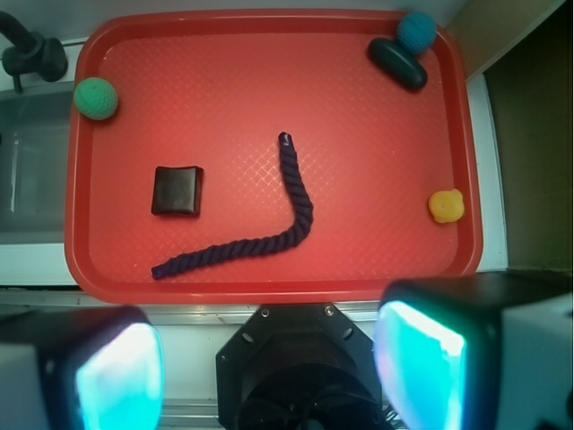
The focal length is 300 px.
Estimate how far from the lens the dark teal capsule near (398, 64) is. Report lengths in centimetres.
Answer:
~29.7 cm
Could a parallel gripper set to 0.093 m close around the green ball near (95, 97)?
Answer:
yes
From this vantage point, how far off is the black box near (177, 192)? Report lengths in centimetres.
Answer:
~26.7 cm
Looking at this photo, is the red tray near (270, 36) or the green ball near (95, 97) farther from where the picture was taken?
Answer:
the red tray
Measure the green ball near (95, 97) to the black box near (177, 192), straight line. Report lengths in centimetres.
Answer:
~12.1 cm
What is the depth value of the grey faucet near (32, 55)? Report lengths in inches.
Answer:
~10.7 in
